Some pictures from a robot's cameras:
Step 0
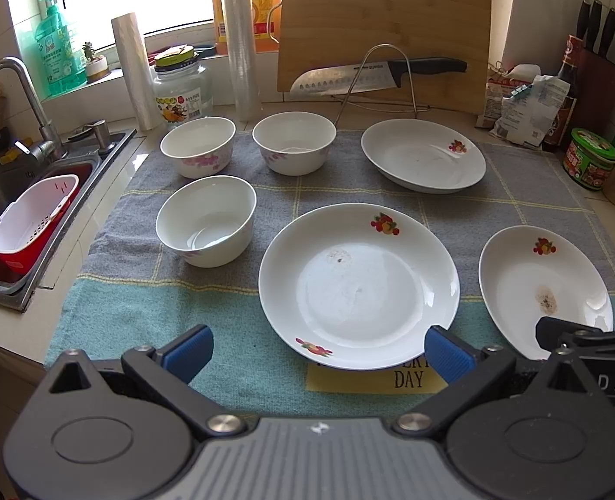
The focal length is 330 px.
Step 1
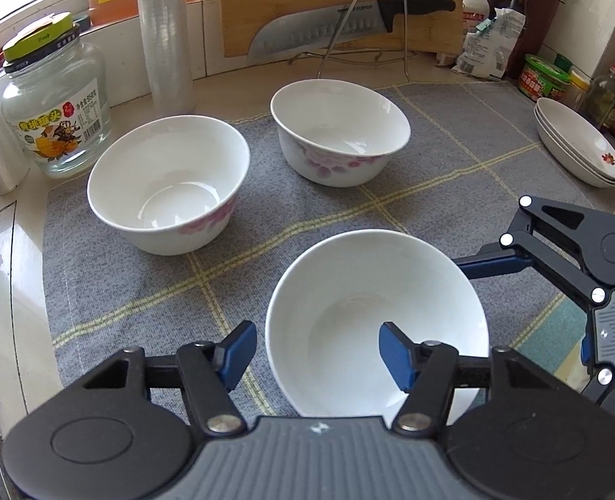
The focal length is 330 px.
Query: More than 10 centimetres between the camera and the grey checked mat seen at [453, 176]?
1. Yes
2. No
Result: 1
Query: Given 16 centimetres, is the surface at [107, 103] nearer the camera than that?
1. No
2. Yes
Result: 1
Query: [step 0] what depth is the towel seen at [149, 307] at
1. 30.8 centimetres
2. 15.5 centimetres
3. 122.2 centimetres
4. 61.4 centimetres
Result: 1
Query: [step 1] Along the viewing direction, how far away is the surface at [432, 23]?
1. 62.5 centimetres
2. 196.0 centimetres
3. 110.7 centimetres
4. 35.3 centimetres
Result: 4
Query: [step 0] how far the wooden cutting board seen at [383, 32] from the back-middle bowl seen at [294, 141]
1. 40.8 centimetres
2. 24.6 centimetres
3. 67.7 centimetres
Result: 2
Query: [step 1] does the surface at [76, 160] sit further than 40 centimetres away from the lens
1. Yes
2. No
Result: 2
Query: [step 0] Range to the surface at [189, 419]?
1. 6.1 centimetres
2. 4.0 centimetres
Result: 1
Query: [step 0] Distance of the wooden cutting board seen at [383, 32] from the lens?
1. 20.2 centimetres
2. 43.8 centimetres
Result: 2
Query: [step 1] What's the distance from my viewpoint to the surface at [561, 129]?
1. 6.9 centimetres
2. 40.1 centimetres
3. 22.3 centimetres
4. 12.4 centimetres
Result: 2
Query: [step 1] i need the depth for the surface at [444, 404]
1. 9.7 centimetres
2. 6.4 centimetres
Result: 2
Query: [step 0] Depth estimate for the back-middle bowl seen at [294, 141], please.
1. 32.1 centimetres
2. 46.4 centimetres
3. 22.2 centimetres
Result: 2
